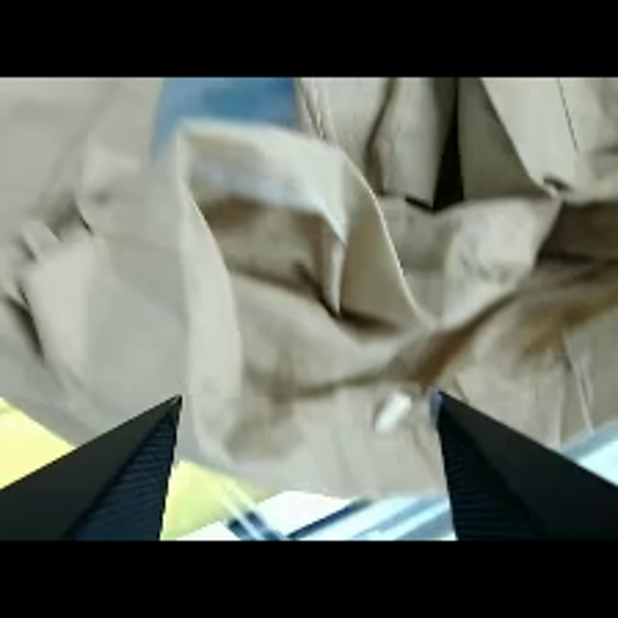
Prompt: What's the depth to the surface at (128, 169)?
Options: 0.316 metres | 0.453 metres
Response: 0.316 metres

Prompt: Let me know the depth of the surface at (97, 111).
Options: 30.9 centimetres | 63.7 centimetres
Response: 30.9 centimetres

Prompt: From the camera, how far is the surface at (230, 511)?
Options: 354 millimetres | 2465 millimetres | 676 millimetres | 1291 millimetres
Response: 354 millimetres

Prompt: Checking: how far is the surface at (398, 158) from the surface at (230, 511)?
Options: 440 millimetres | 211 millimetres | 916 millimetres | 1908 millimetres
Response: 211 millimetres

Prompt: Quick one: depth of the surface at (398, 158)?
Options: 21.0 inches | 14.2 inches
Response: 14.2 inches

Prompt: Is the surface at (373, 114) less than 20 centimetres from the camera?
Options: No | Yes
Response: No

